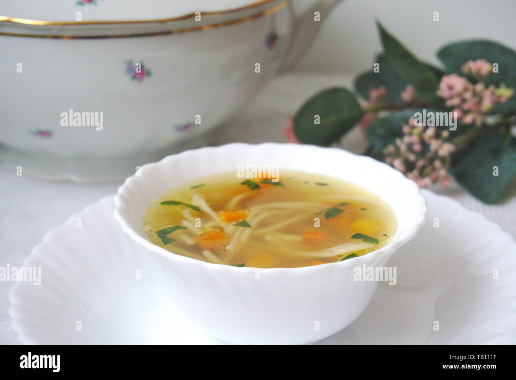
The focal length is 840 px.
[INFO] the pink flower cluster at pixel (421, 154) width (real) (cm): 3.5
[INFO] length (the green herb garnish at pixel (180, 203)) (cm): 1.8
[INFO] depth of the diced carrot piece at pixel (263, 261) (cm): 32.3
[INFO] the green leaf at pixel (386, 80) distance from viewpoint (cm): 51.0
